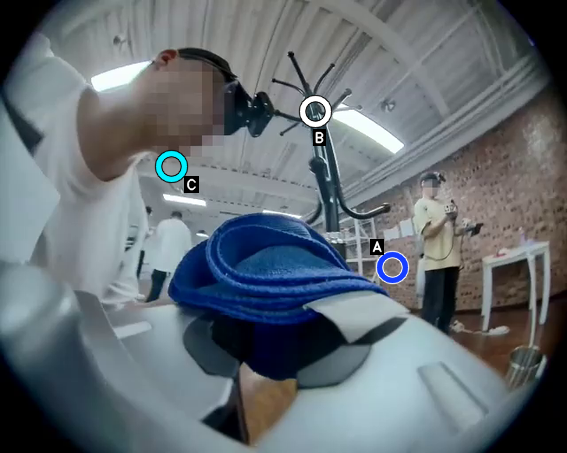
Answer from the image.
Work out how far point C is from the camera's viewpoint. 2.36 m.
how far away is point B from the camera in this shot 0.35 m.
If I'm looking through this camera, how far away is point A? 1.93 m.
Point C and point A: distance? 4.95 m.
